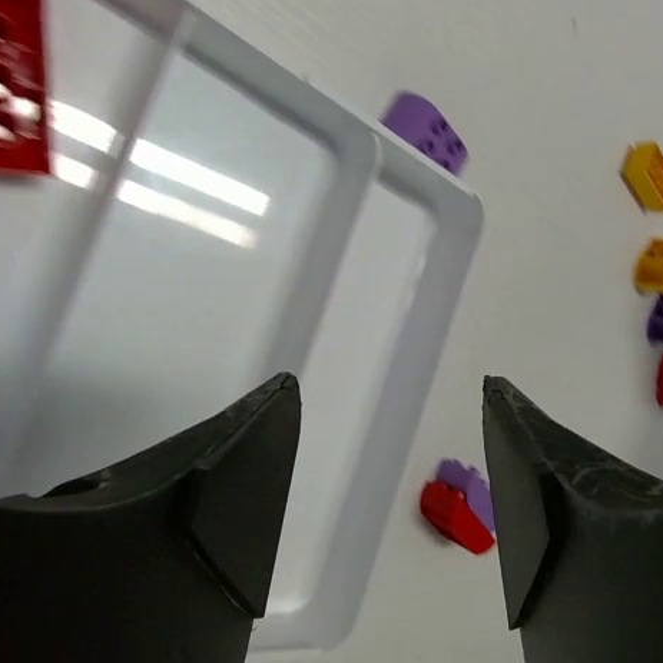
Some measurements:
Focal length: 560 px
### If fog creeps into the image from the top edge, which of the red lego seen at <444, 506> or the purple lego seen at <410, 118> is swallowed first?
The purple lego.

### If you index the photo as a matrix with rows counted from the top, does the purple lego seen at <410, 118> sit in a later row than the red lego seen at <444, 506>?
No.

